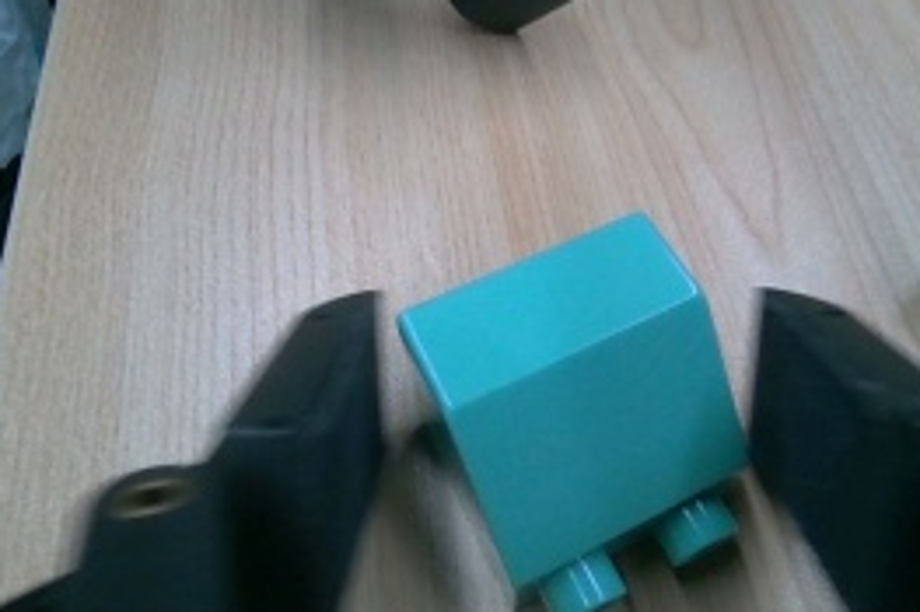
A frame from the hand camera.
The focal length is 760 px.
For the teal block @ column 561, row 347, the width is 0.031 metres.
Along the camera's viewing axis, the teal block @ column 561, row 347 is 0.080 metres out.
